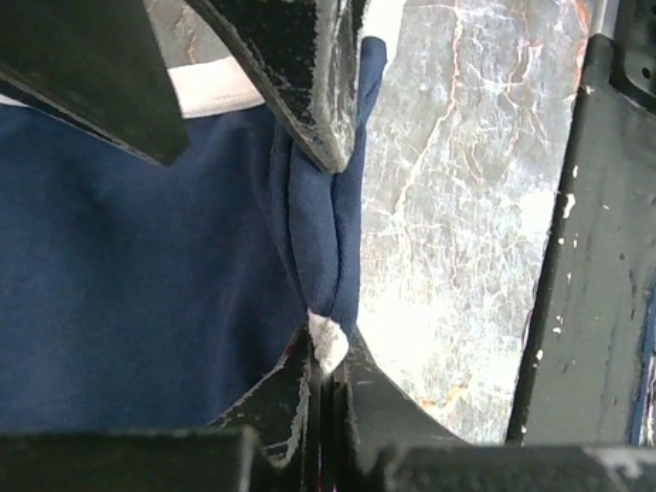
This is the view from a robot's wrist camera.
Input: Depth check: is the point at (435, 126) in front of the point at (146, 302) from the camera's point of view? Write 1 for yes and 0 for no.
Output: 0
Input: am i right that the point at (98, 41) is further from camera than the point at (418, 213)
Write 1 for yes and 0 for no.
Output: 0
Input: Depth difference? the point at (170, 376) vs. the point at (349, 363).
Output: 0.059 m
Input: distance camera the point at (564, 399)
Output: 0.235 m
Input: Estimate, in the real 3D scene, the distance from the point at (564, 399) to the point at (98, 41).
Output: 0.220 m
